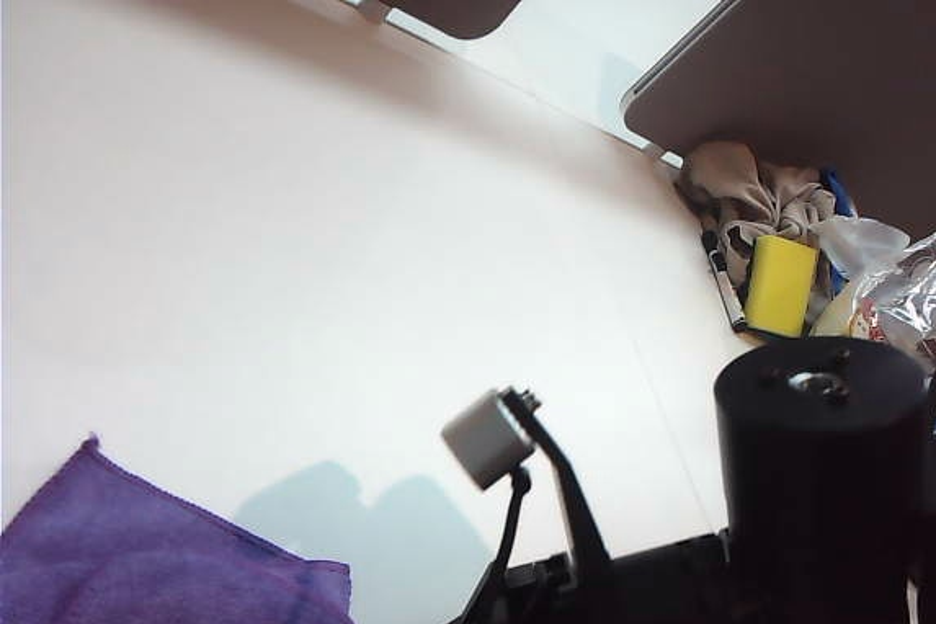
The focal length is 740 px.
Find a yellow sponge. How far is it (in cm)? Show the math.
Position in the image: (781, 262)
Opposite edges: (770, 330), (788, 241)
Span in the image = √((788 - 770)² + (330 - 241)²) = 91 px
True span ≈ 10.2 cm
Distance = focal length × true span / span in the image = 740 × 10.2 / 91 = 82.9 cm
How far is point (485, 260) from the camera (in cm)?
56.5
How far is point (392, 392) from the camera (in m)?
0.434
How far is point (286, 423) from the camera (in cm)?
37.4
